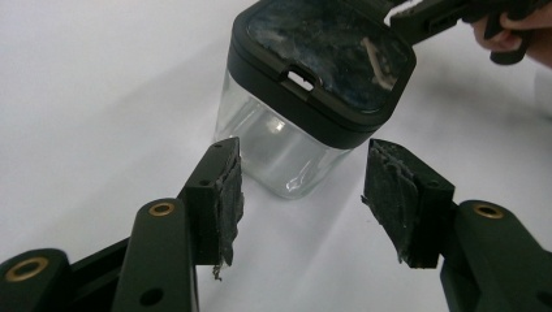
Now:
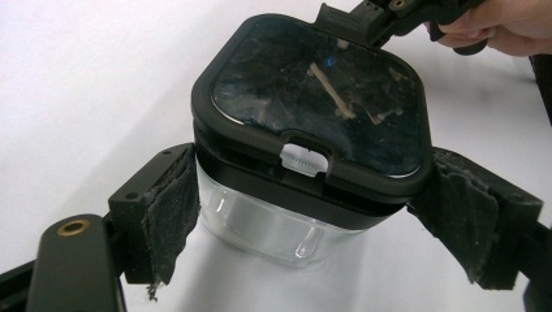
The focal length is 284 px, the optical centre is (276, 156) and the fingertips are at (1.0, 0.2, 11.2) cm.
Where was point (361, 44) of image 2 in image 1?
[377, 20]
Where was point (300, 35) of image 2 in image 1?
[329, 2]
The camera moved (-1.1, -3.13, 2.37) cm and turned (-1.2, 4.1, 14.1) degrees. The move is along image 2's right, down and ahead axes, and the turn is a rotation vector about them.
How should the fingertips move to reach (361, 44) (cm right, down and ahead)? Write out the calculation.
In image 1: (377, 20)
Lens distortion: small
Without the rotation = (377, 20) rotated by (1.2, -4.1, -14.1) degrees = (320, -3)
Disparity in y = -3 - 44 = -47 px
Pixels from centre = -3 - 156 = -159 px
Depth = (focal length × move down - pixels from centre × move ahead) / disparity = (284 × (-3.13) - (-159) × 2.37) / (-47) = (-888.92 - (-376.83)) / (-47) = -512.09 / (-47) = 10.9 cm
Right of the camera = (x - centre x) × depth / focal length = (361 - 276) × 10.9 / 284 = 3.3 cm
Down from the camera = (y - centre y) × depth / focal length = (44 - 156) × 10.9 / 284 = -4.3 cm
Offset = (right, down, depth) - fingertips = (3.3, -4.3, 10.9) - (1.0, 0.2, 11.2) = (2.3, -4.5, -0.3) cm
If I closed now, would that point be between the fingertips? no
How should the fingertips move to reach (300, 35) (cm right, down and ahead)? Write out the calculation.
In image 1: (329, 2)
Lens distortion: small
Without the rotation = (329, 2) rotated by (1.2, -4.1, -14.1) degrees = (269, -11)
Disparity in y = -11 - 35 = -46 px
Pixels from centre = -11 - 156 = -167 px
Depth = (focal length × move down - pixels from centre × move ahead) / disparity = (284 × (-3.13) - (-167) × 2.37) / (-46) = (-888.92 - (-395.79)) / (-46) = -493.13 / (-46) = 10.7 cm
Right of the camera = (x - centre x) × depth / focal length = (300 - 276) × 10.7 / 284 = 0.9 cm
Down from the camera = (y - centre y) × depth / focal length = (35 - 156) × 10.7 / 284 = -4.6 cm
Offset = (right, down, depth) - fingertips = (0.9, -4.6, 10.7) - (1.0, 0.2, 11.2) = (-0.1, -4.8, -0.5) cm
If I closed now, would that point be between the fingertips? no
